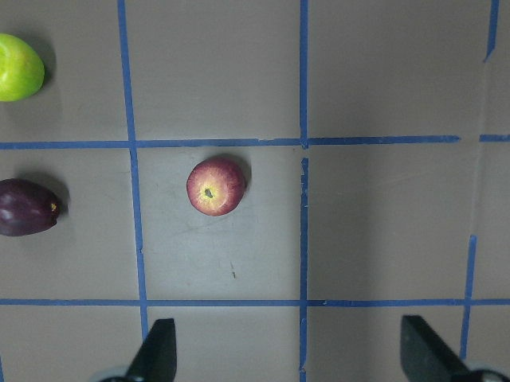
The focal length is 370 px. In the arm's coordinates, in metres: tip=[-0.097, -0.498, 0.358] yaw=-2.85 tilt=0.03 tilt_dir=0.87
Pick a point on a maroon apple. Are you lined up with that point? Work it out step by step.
Maroon apple: pixel (216, 187)
Going straight down, the gripper lands at: (274, 199)
Gap right in the picture ≈ -0.073 m
Gap up in the picture ≈ 0.025 m
Picture right, in the arm's axes = (cos(yaw), sin(yaw)) = (cos(-2.85), sin(-2.85)) = (-0.958, -0.287)
Picture up, in the arm's axes = (-sin(yaw), cos(yaw)) = (0.287, -0.958)
Move = gap right · picture right + gap up · picture up = -0.073 · (-0.958, -0.287) + 0.025 · (0.287, -0.958) = (0.077, -0.003) m
New position = tip + move = (-0.097, -0.498) + (0.077, -0.003) = (-0.020, -0.501) m
Length of the move = √(0.077² + (-0.003)²) = 0.077 m
Lined up (within 0.02 m)? 0.077 ≥ 0.02, so no
